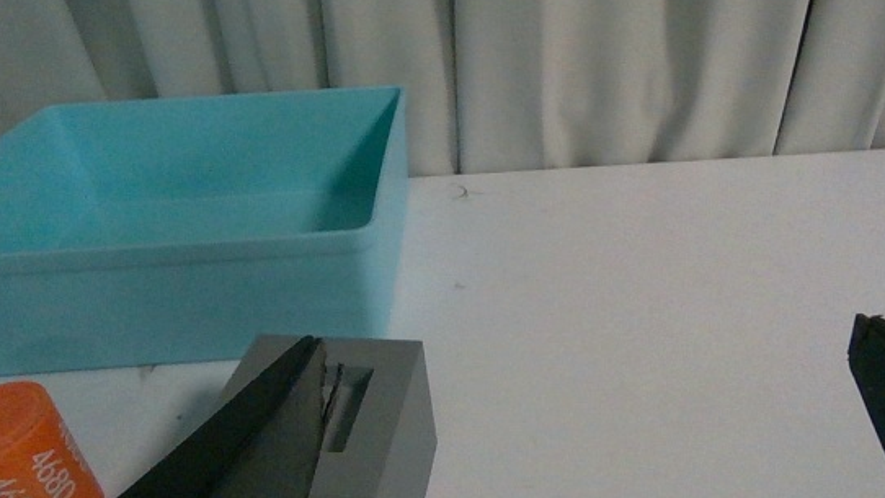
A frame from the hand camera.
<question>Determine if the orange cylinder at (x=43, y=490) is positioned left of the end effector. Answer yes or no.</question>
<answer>Yes</answer>
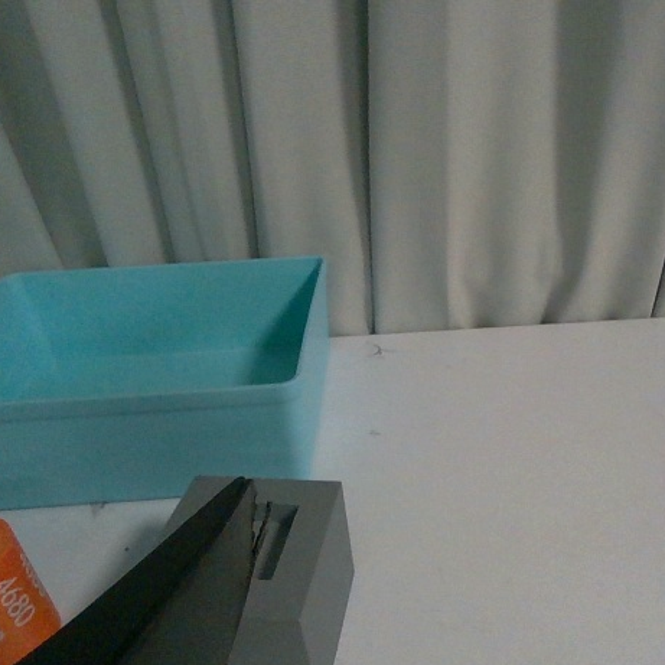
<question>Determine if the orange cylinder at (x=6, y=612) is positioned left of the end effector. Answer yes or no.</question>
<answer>Yes</answer>
